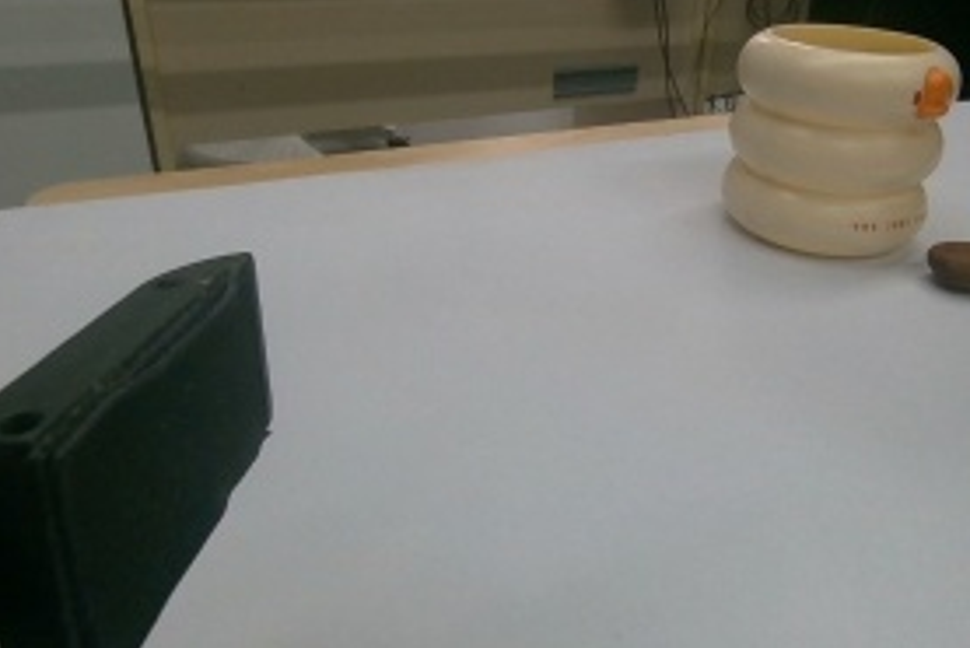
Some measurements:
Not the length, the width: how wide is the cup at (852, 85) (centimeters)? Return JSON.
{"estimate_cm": 9.9}
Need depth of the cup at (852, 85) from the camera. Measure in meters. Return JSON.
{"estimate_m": 0.334}
